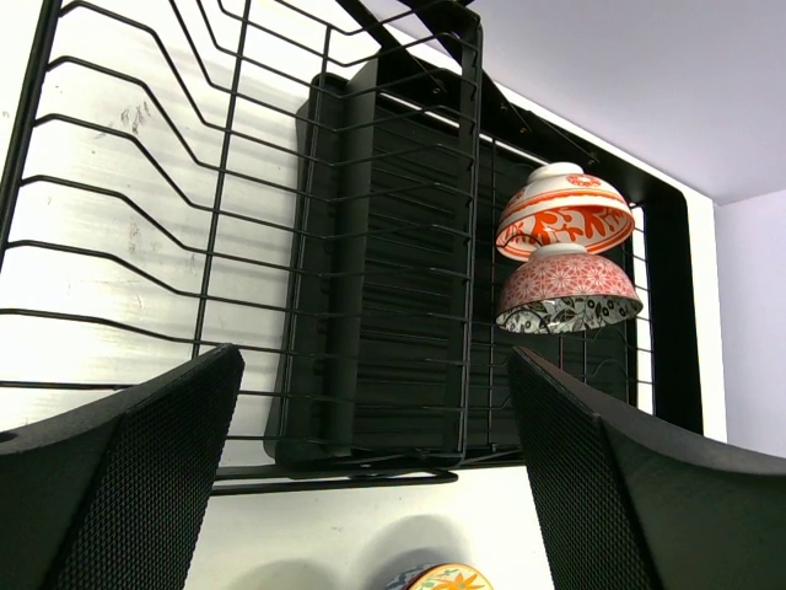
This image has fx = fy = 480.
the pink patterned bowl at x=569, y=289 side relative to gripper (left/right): right
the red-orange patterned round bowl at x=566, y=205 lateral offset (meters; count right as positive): 0.14
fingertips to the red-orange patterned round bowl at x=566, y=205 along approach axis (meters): 0.21
